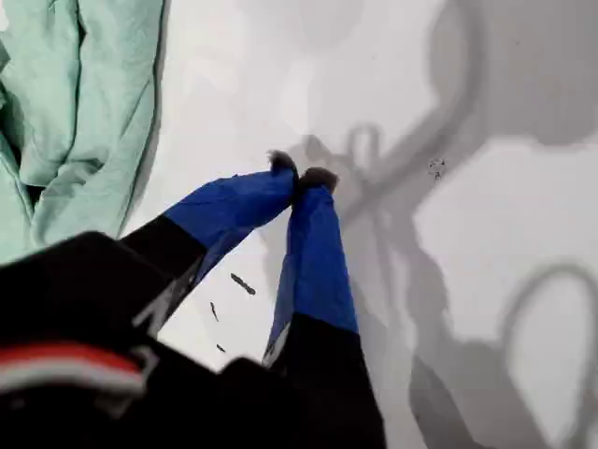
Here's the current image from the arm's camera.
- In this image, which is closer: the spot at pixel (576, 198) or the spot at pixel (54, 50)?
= spot at pixel (576, 198)
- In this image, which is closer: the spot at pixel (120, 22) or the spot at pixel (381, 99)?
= spot at pixel (381, 99)
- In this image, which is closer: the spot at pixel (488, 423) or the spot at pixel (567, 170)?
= spot at pixel (567, 170)
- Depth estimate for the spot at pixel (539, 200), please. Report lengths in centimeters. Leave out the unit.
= 14.7
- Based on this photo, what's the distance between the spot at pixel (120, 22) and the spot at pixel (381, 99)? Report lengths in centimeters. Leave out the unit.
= 14.9
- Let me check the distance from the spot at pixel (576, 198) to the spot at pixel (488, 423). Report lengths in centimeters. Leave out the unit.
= 8.6
